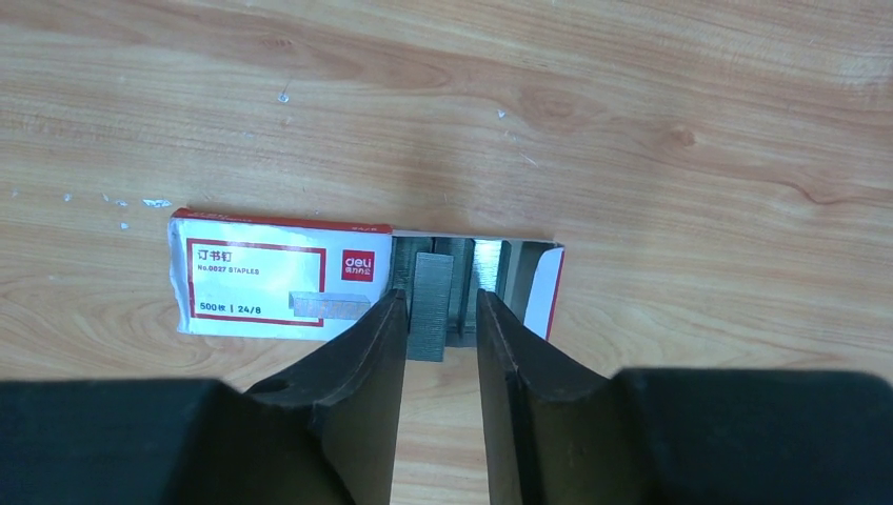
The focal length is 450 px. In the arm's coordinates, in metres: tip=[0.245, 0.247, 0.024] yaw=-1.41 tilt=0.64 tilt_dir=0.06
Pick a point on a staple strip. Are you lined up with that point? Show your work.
Staple strip: pixel (430, 317)
Going straight down, the gripper lands at: (423, 300)
Offset right in the image ≈ 0.002 m
Offset up in the image ≈ -0.006 m
Image right, in the arm's axes = (cos(yaw), sin(yaw)) = (cos(-1.41), sin(-1.41)) = (0.160, -0.987)
Image up, in the arm's axes = (-sin(yaw), cos(yaw)) = (0.987, 0.160)
Move = offset right × image right + offset up × image up = 0.002 × (0.160, -0.987) + (-0.006) × (0.987, 0.160) = (-0.006, -0.003) m
Target = tip + move = (0.245, 0.247) + (-0.006, -0.003) = (0.239, 0.244) m
Length of the move = √((-0.006)² + (-0.003)²) = 0.007 m
Lined up (within 0.02 m)? 0.007 < 0.02, so yes
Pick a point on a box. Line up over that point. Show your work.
Box: pixel (263, 278)
Going straight down, the gripper lands at: (423, 300)
Offset right in the image ≈ -0.051 m
Offset up in the image ≈ 0.011 m
Image right, in the arm's axes = (cos(yaw), sin(yaw)) = (cos(-1.41), sin(-1.41)) = (0.160, -0.987)
Image up, in the arm's axes = (-sin(yaw), cos(yaw)) = (0.987, 0.160)
Move = offset right × image right + offset up × image up = -0.051 × (0.160, -0.987) + 0.011 × (0.987, 0.160) = (0.003, 0.052) m
Target = tip + move = (0.245, 0.247) + (0.003, 0.052) = (0.248, 0.299) m
Length of the move = √(0.003² + 0.052²) = 0.052 m
Already lined up (within 0.02 m)? 0.052 ≥ 0.02, so no
